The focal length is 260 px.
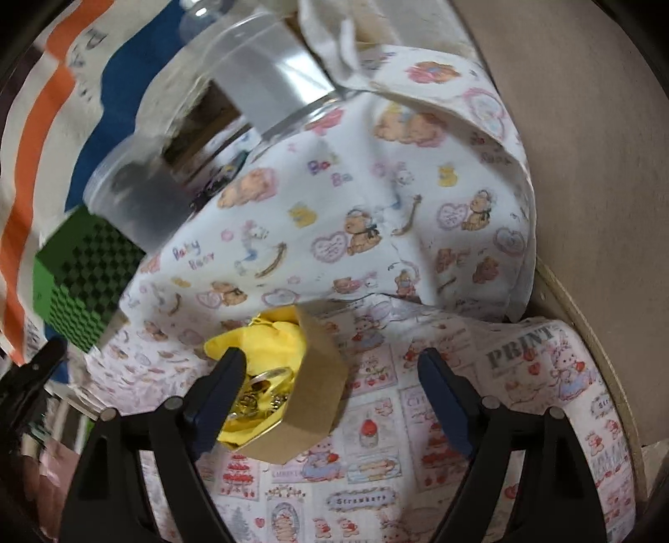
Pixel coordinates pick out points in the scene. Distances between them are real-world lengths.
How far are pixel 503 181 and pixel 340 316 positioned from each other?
0.18 meters

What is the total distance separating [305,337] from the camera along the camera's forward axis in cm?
16.0

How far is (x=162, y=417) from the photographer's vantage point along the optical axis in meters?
0.06

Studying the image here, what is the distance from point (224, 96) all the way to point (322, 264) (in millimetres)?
278

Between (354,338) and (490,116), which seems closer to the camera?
(490,116)

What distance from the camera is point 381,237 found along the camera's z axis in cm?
19.4

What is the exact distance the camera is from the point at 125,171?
152 mm

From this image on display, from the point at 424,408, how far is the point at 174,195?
0.878ft

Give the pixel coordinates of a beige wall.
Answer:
(594, 167)

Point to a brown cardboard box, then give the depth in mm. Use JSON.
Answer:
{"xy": [312, 401], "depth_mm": 144}

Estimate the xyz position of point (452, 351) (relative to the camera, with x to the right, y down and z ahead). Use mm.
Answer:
(81, 47, 155)

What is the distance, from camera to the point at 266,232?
0.17 m

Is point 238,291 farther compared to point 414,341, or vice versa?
point 238,291

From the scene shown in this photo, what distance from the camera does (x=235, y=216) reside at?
6.50 inches

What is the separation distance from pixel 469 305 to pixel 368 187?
0.602 feet

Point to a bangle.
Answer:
(259, 393)

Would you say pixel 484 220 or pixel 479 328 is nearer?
pixel 479 328

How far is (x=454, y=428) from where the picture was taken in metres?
0.06

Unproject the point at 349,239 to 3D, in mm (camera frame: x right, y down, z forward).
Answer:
(12, -32, 191)

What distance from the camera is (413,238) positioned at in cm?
16.5
